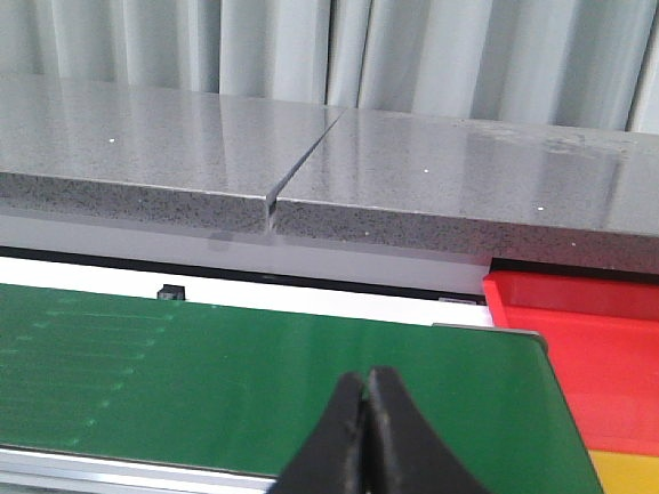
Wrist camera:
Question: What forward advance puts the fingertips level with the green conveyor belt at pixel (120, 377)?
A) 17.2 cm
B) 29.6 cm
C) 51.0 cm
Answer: A) 17.2 cm

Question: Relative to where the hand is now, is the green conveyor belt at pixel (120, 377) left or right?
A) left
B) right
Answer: A) left

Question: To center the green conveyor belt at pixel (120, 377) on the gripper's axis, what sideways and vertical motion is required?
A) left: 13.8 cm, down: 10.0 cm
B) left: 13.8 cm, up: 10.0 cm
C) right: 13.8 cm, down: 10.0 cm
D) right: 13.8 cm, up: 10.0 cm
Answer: A) left: 13.8 cm, down: 10.0 cm

